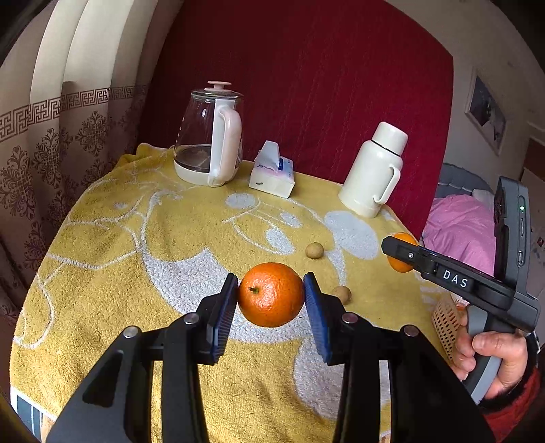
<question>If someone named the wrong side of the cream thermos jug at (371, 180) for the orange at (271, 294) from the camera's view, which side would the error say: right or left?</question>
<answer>right</answer>
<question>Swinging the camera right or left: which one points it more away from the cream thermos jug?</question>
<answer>left</answer>
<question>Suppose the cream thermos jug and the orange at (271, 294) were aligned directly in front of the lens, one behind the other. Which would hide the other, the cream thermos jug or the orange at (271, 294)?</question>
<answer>the orange</answer>
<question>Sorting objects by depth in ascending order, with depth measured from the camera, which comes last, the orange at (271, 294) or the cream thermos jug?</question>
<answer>the cream thermos jug</answer>
